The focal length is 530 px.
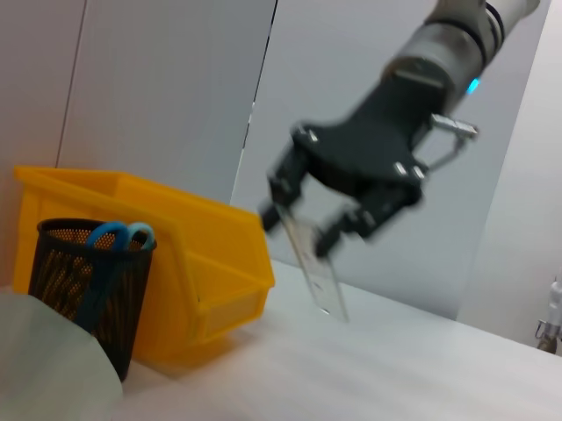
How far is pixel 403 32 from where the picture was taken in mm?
799

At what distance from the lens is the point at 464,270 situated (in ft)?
2.584

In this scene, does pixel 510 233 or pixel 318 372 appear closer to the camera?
pixel 318 372

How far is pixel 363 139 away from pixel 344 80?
1.719 feet

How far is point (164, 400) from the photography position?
1.261ft

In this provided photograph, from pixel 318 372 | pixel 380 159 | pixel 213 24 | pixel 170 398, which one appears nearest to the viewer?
pixel 380 159

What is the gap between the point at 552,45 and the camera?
84.10 inches

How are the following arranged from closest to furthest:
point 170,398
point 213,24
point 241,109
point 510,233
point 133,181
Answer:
point 170,398, point 133,181, point 213,24, point 241,109, point 510,233

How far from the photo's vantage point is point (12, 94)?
1.550 ft

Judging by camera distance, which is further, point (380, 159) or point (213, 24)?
point (213, 24)

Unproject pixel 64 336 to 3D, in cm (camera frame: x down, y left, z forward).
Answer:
(7.6, 12.8, 32.9)

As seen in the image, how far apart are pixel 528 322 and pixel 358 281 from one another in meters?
1.693

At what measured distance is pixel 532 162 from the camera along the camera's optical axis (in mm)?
2173

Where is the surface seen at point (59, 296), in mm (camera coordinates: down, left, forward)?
(56, 144, 360)

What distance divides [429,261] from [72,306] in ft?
1.888

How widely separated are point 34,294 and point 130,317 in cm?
6.6

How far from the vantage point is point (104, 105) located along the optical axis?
0.577 meters

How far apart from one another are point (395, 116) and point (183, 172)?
449 mm

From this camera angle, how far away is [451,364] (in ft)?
1.963

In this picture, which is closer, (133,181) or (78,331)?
(78,331)

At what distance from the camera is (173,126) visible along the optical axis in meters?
0.700

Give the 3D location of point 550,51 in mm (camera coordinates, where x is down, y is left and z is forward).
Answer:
(-639, -1088, 2139)

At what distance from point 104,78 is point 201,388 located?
338 millimetres
